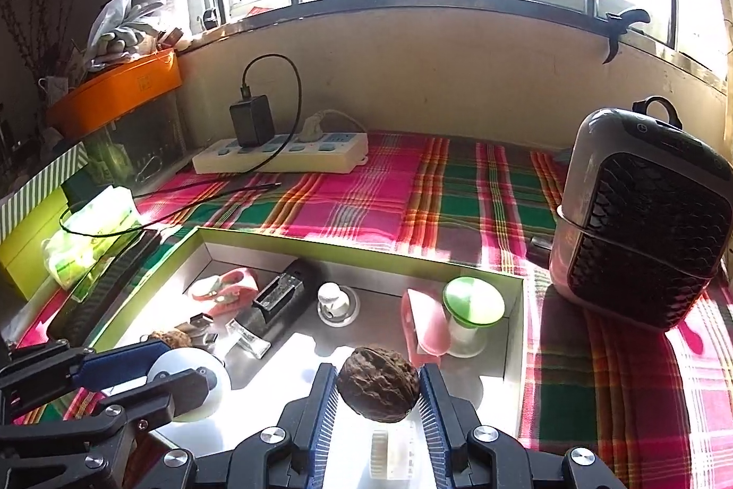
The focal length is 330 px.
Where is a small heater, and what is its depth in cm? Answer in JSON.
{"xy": [647, 215], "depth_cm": 12.6}
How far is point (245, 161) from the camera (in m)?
0.378
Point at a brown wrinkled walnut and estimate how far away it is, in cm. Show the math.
Pixel: (375, 383)
Opposite edges: (343, 363), (415, 404)
Size in the image = √((415 − 343)² + (404 − 363)²) = 83 px
Actual size ≈ 2.9 cm
Depth = focal length × actual size ÷ size in the image = 330 × 2.9 ÷ 83 = 11.5 cm
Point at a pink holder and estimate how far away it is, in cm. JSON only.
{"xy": [423, 315], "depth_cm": 16.9}
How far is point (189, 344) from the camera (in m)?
0.178
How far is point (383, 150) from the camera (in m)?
0.397
